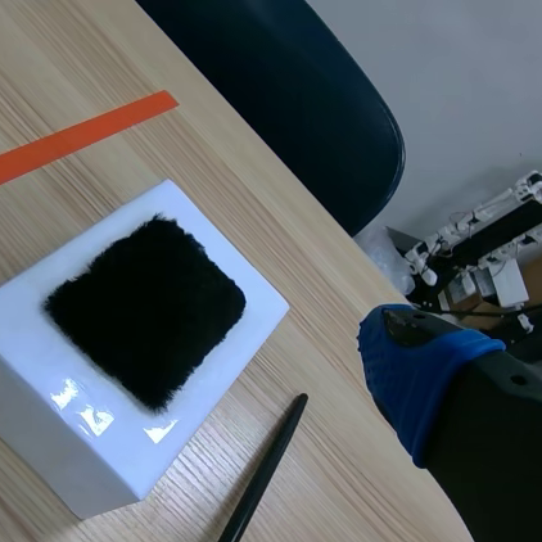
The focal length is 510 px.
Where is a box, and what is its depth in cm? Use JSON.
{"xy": [69, 420], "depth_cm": 21.5}
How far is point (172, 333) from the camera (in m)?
0.257
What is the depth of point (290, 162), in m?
0.538
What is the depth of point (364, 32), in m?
1.256
